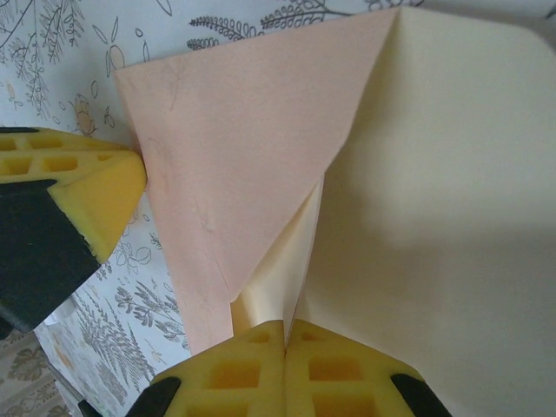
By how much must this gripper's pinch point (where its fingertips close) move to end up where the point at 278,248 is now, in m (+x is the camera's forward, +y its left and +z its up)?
(0.008, 0.002, 0.024)

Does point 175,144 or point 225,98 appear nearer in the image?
point 225,98

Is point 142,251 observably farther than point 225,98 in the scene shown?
Yes

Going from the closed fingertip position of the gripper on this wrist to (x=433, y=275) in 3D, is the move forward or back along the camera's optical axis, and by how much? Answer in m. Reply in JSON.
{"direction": "back", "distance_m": 0.020}

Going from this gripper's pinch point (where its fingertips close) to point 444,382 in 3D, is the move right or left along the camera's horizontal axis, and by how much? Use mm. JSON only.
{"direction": "right", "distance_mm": 39}

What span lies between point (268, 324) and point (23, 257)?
3.01 inches

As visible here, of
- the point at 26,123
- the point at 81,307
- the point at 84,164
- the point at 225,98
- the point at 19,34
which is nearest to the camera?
the point at 225,98

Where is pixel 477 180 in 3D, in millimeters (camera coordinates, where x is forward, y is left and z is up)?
(61, -36, 5)

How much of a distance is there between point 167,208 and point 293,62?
82 millimetres

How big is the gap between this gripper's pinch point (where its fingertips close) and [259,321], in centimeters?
3.0

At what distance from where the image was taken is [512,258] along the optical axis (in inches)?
2.45

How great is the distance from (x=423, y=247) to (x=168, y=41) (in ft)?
0.296

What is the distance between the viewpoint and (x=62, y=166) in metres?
0.114

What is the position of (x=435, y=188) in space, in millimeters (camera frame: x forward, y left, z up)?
(66, -30, 4)

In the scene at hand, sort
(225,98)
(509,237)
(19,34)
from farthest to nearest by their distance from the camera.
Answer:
1. (19,34)
2. (225,98)
3. (509,237)

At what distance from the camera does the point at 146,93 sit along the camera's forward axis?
0.376ft

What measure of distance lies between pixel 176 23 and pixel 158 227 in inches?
3.24

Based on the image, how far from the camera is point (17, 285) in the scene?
4.06 inches

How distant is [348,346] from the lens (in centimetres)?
7.4

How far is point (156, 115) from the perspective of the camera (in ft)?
0.377

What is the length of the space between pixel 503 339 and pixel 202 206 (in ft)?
0.300

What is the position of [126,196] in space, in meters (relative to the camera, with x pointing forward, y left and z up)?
(0.125, 0.057, 0.004)

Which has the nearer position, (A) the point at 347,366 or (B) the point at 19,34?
(A) the point at 347,366

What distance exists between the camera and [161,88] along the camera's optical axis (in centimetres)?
10.8

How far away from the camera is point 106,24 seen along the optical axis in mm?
116

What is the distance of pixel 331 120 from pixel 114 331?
0.254m

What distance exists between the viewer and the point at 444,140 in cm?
6.2
